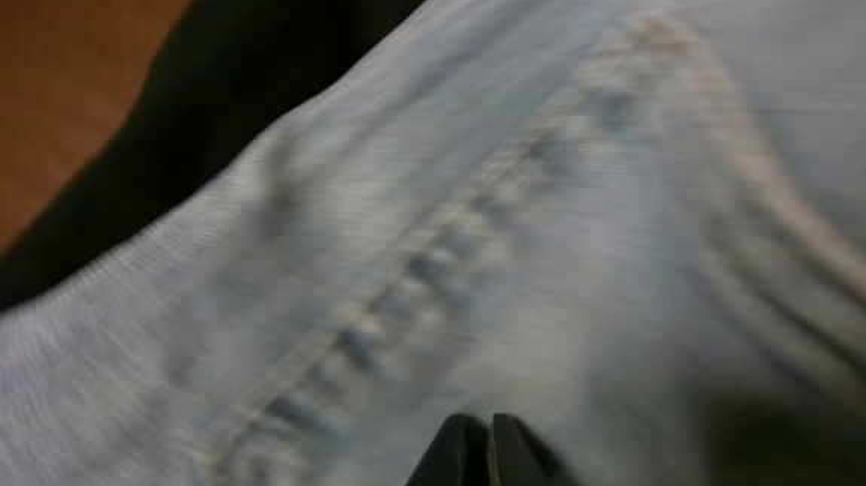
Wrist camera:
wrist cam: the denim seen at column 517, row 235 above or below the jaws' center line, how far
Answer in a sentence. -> In the eye-in-hand camera, the up/down gap between the gripper's aim and the denim seen at column 517, row 235 is 31mm up.
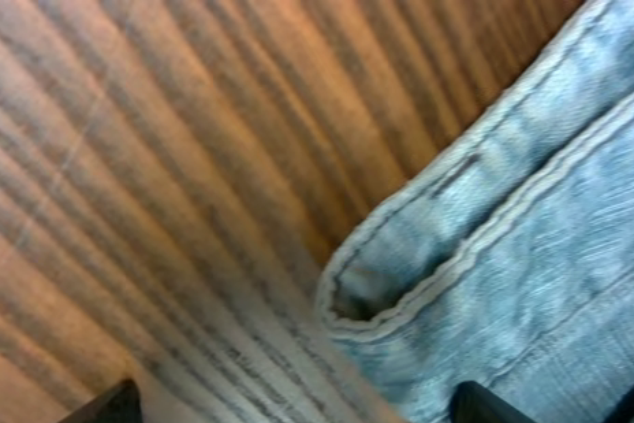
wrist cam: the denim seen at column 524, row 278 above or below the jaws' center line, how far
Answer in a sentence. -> In the eye-in-hand camera, the up/down gap between the gripper's aim and the denim seen at column 524, row 278 is 29mm up.
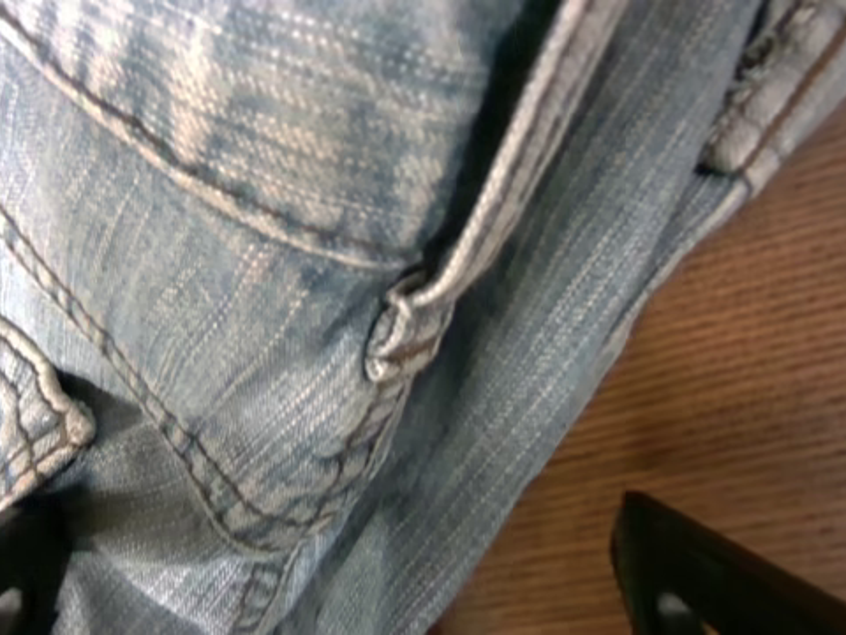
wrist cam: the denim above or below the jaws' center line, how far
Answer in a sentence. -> In the eye-in-hand camera, the up/down gap between the gripper's aim and the denim is 41mm up.
